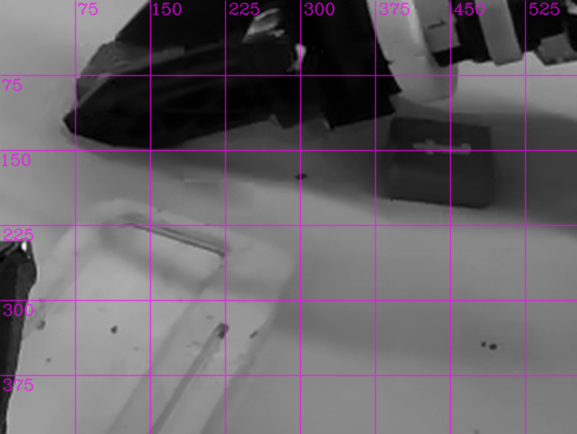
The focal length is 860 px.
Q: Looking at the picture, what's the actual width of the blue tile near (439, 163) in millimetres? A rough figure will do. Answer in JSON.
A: {"value_mm": 31}
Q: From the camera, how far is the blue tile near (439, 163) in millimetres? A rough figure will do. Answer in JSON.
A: {"value_mm": 248}
